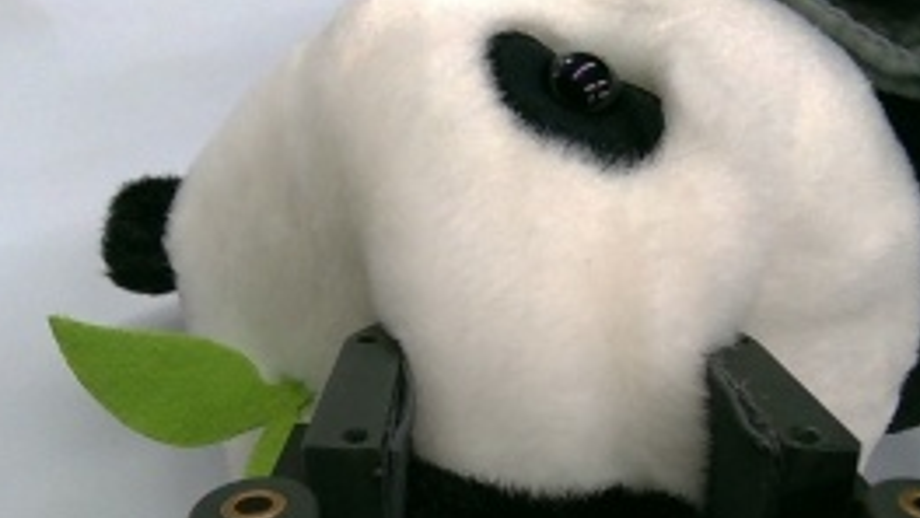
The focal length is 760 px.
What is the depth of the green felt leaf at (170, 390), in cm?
11.9
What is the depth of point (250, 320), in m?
0.111
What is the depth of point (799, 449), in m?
0.067
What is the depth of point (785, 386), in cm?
7.7
